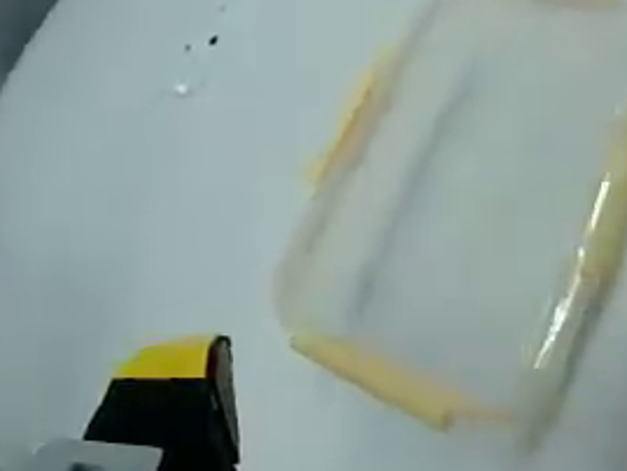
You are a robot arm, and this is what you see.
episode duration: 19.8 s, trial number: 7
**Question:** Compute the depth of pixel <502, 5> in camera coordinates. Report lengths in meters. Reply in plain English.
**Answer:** The camera is separated from pixel <502, 5> by 0.261 metres.

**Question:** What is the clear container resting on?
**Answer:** A white surface

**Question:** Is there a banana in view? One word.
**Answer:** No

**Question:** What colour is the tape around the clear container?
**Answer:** The tape is a pale yellow.

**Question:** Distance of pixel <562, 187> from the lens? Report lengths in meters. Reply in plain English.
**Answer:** Pixel <562, 187> lies at roughly 0.212 metres from the camera.

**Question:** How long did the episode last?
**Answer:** 19.8 s

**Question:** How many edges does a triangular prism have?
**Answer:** Nine edges

